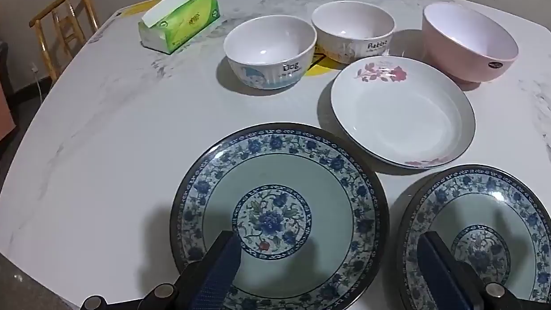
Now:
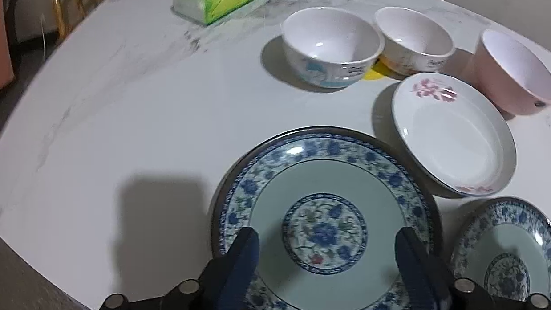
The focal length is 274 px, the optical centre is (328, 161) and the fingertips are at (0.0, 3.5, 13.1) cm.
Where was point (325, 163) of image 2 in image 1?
[268, 157]
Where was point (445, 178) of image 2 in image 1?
[391, 155]
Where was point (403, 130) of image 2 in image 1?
[340, 115]
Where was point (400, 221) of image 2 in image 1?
[345, 203]
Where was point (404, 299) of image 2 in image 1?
[351, 279]
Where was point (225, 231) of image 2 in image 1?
[182, 227]
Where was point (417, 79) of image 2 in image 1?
[361, 65]
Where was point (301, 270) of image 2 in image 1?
[250, 257]
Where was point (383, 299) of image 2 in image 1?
[330, 281]
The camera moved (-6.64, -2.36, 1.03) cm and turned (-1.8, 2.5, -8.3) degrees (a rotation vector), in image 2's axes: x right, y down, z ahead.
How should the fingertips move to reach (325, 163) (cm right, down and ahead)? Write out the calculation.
Same point in image 1: (268, 157)
Lens distortion: small
With the camera's turn undone = (268, 157) rotated by (1.8, -2.5, 8.3) degrees = (257, 139)
Parallax in x = 257 - 325 = -68 px
Pixels from centre = 257 - 328 = -71 px
Depth = (focal length × move right - pixels from centre × move ahead) / parallax = (274 × (-6.64) - (-71) × 1.03) / (-68) = (-1819.36 - (-73.13)) / (-68) = -1746.23 / (-68) = 25.7 cm
Right of the camera = (x - centre x) × depth / focal length = (325 - 328) × 25.7 / 274 = -0.3 cm
Down from the camera = (y - centre y) × depth / focal length = (163 - 161) × 25.7 / 274 = 0.2 cm
From the fingertips = (right, down, depth) - fingertips = (-0.3, 0.2, 25.7) - (0.0, 3.5, 13.1) = (-0.3, -3.3, 12.6) cm
Between the fingers? no
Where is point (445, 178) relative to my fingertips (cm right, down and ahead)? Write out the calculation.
Same point in image 1: (391, 155)
Lens distortion: too large to triangulate
Estimated depth ≈ 27.3 cm
Right of the camera ≈ 12.5 cm
Down from the camera ≈ 1.8 cm
From the fingertips = (right, down, depth) - fingertips = (12.5, 1.8, 27.3) - (0.0, 3.5, 13.1) = (12.5, -1.7, 14.2) cm
Between the fingers? no
